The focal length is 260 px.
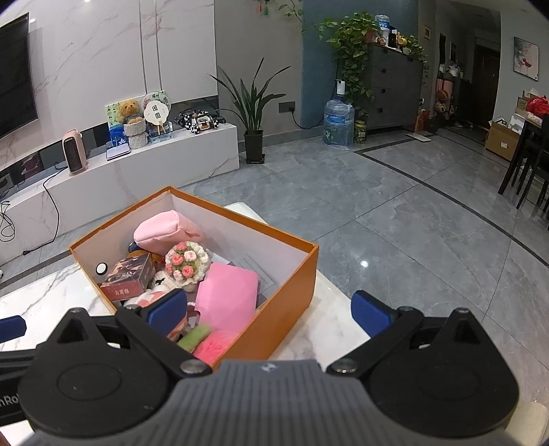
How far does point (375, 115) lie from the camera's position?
2.166 metres

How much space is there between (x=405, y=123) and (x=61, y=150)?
3.292 metres

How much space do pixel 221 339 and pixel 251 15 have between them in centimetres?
199.2

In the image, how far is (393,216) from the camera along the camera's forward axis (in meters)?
1.257

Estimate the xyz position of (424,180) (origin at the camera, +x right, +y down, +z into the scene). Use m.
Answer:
(1.131, -0.376, 1.622)

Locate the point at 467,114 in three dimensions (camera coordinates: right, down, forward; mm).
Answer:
(4001, -2381, 3678)

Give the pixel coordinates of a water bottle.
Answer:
(338,121)

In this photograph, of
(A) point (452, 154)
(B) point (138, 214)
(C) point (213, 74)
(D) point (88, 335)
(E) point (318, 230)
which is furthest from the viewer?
(A) point (452, 154)

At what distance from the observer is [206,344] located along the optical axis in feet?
0.825

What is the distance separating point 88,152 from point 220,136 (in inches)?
35.47

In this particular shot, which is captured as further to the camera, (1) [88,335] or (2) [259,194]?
(2) [259,194]

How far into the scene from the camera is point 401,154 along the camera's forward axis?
2.032 meters

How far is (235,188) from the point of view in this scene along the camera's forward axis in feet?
4.930

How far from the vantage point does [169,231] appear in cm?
33.5

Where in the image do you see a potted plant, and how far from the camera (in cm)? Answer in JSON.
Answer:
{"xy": [254, 103], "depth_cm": 153.9}

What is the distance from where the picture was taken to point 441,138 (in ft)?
8.828

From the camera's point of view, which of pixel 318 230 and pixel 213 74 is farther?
pixel 213 74

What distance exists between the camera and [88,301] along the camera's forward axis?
35.9 centimetres

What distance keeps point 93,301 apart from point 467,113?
602.2 cm
